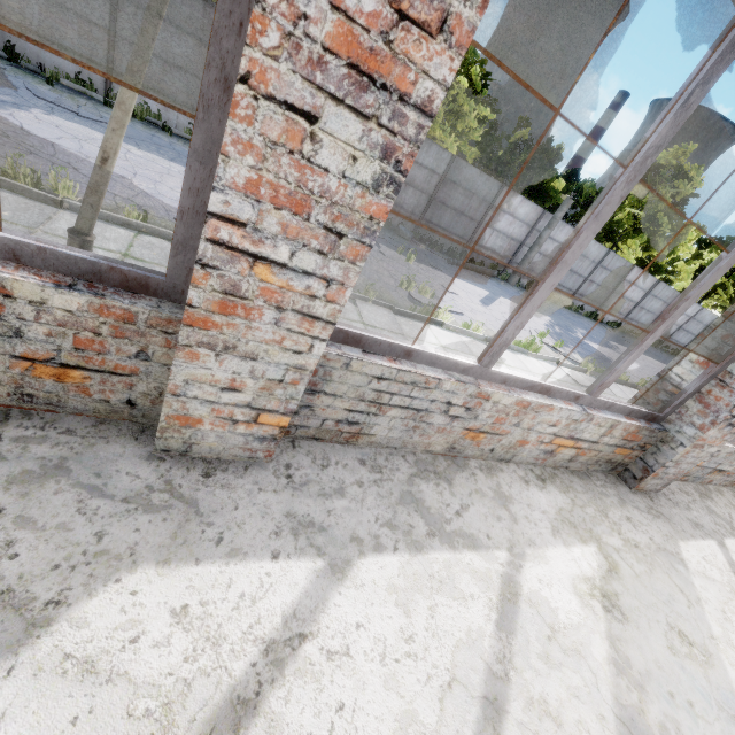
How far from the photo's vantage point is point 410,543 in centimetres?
212

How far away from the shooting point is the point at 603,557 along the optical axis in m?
2.81

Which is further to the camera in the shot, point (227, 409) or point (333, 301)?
point (227, 409)

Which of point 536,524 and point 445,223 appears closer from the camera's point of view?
point 536,524

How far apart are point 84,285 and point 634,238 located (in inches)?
1265

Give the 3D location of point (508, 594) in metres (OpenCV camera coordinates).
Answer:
(0.82, 1.32, 2.14)

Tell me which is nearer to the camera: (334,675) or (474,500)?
(334,675)

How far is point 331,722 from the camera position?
4.40 ft

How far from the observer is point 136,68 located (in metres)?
2.37

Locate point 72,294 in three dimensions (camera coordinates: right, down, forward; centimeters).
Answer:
(-118, -29, 148)

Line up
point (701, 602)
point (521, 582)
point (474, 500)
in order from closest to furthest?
point (521, 582), point (474, 500), point (701, 602)

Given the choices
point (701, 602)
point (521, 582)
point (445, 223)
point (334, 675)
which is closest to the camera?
point (334, 675)

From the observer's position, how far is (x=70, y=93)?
10.7m

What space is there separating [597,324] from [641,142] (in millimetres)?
24321

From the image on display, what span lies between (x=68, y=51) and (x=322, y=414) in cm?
1566

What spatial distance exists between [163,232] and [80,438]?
5.59 m

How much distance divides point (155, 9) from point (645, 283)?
29061mm

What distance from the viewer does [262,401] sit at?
182 cm

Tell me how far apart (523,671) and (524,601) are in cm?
39

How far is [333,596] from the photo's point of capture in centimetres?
170

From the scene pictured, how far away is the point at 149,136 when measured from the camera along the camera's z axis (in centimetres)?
1091

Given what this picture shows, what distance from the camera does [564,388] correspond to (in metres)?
2.98

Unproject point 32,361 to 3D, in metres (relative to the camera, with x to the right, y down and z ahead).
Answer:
(-1.46, -0.03, 1.60)
